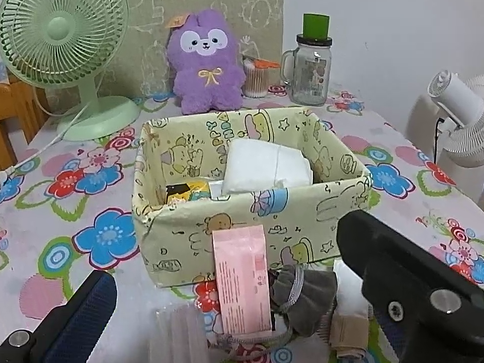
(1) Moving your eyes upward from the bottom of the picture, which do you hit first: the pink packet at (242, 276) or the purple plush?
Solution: the pink packet
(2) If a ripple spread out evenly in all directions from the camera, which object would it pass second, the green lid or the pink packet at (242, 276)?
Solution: the green lid
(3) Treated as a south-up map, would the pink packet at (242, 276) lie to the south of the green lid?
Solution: no
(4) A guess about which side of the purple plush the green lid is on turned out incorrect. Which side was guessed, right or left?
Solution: left
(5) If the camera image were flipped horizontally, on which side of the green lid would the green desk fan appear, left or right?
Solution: right
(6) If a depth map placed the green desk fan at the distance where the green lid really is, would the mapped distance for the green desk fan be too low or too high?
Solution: too high
